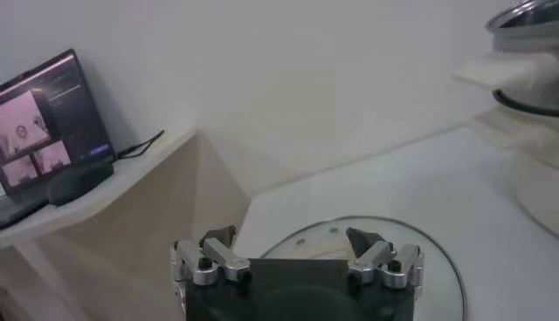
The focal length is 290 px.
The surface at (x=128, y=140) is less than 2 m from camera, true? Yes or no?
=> yes
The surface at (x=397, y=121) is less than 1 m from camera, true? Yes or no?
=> yes
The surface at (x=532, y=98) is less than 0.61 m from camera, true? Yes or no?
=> yes
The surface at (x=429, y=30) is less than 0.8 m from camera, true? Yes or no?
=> yes
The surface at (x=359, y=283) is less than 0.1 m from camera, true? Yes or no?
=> no
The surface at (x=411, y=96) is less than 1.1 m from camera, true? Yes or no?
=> yes
